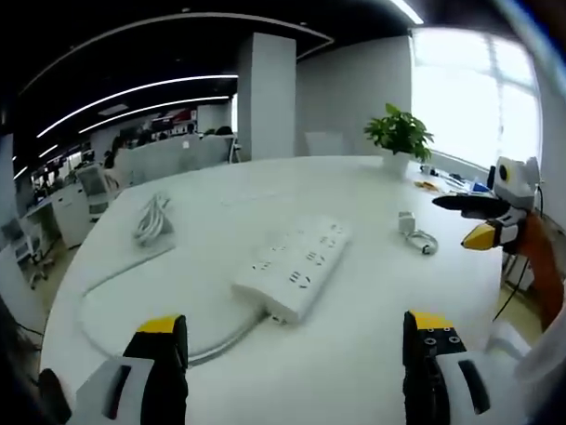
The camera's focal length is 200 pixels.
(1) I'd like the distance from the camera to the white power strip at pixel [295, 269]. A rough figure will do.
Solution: The camera is separated from the white power strip at pixel [295, 269] by 22 cm.
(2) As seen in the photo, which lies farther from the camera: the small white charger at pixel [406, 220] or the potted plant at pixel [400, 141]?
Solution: Of the small white charger at pixel [406, 220] and the potted plant at pixel [400, 141], the more distant from the viewpoint is the potted plant.
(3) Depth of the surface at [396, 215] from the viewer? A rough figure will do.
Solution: Seen from the camera, the surface at [396, 215] lies at a depth of 43 cm.
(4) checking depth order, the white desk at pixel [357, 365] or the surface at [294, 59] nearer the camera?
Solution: Comparing the white desk at pixel [357, 365] with the surface at [294, 59], the nearer to the camera is the white desk at pixel [357, 365].
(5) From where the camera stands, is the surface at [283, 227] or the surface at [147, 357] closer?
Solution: Looking at the surface at [283, 227] and the surface at [147, 357], what sits nearer the lens is the surface at [147, 357].
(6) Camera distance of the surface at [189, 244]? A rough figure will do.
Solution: The distance between the lens and the surface at [189, 244] is 31 cm.
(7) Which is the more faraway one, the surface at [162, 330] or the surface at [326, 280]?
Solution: Between the surface at [162, 330] and the surface at [326, 280], the object deeper in the scene is the surface at [326, 280].
